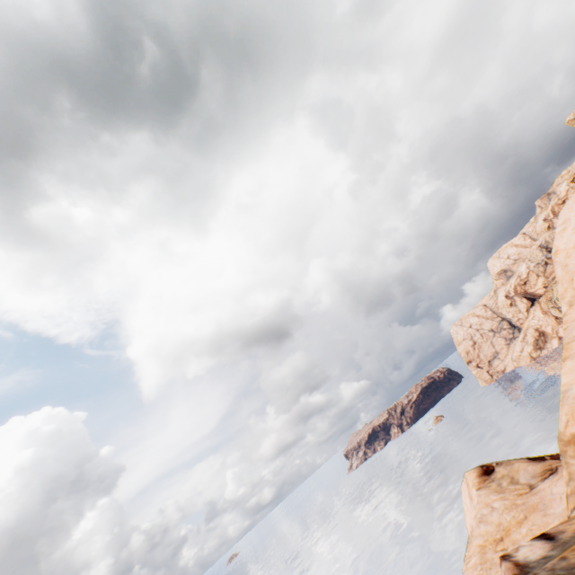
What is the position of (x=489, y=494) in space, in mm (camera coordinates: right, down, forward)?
(11198, 11497, 15961)

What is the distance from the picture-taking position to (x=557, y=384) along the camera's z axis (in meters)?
76.9

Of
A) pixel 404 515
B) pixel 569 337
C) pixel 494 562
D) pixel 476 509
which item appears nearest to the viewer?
pixel 569 337

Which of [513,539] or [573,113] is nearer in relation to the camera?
[513,539]

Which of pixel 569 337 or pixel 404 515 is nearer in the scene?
pixel 569 337

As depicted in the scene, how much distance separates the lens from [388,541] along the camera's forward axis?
7181cm

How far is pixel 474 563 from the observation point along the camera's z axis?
44.0ft

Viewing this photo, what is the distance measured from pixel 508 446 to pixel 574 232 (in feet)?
265

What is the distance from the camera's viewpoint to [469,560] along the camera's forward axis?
45.8 ft

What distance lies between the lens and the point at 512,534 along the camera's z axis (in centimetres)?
1279

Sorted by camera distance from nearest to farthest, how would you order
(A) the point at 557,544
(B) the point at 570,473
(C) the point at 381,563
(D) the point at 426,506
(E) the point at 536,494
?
1. (A) the point at 557,544
2. (B) the point at 570,473
3. (E) the point at 536,494
4. (C) the point at 381,563
5. (D) the point at 426,506

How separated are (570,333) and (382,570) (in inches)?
3160

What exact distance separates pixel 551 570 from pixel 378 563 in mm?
87240

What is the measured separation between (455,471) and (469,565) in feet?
269

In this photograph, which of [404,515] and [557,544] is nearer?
[557,544]

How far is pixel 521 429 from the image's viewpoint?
7056 cm

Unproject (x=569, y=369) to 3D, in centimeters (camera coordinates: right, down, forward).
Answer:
(932, 272, 952)

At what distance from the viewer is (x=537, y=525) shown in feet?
39.4

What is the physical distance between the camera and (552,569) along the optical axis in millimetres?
4379

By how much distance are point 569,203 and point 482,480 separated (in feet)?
55.0

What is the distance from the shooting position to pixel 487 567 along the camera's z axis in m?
12.6

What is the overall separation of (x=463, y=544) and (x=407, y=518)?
28321 mm

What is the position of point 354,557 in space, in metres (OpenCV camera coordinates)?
(18.23, 73.54, 78.31)
